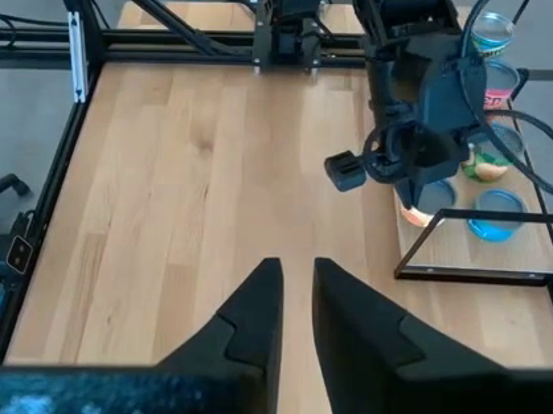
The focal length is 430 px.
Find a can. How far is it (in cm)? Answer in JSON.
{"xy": [438, 197], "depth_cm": 57.7}
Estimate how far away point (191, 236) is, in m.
0.64
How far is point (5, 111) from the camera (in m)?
1.87
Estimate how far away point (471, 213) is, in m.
0.44
